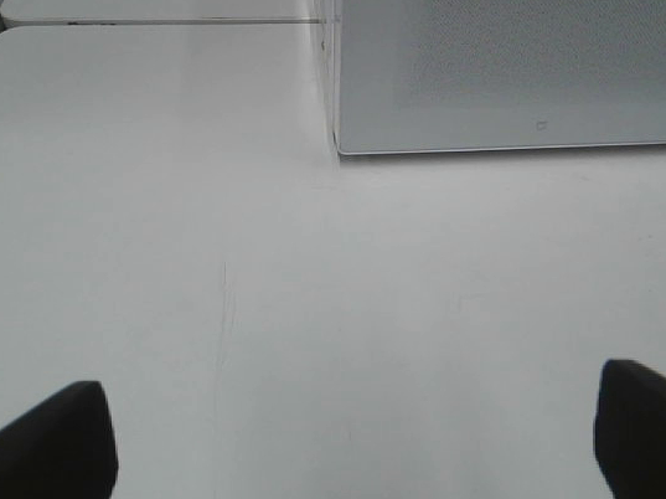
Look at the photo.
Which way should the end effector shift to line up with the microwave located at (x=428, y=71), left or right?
Right!

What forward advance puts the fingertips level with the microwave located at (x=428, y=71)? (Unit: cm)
39.0 centimeters along the approach axis.

